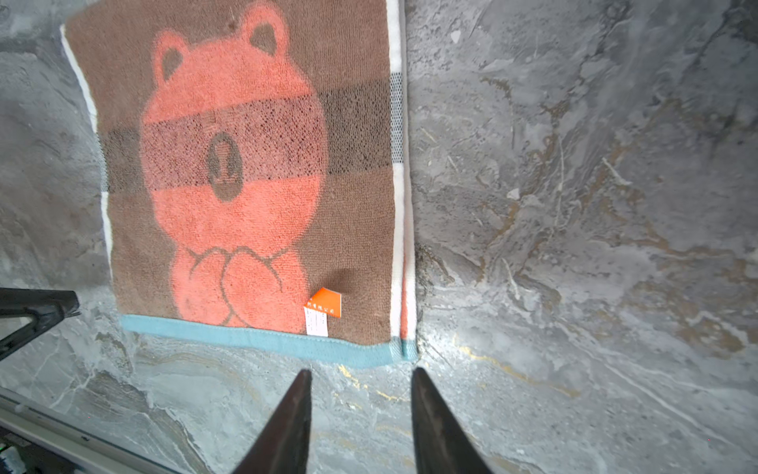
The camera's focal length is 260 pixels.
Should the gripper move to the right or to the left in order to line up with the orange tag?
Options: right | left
left
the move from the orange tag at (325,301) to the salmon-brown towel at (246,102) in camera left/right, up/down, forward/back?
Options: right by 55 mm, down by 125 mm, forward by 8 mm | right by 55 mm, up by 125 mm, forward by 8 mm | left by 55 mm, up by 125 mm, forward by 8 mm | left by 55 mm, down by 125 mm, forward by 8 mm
left by 55 mm, up by 125 mm, forward by 8 mm
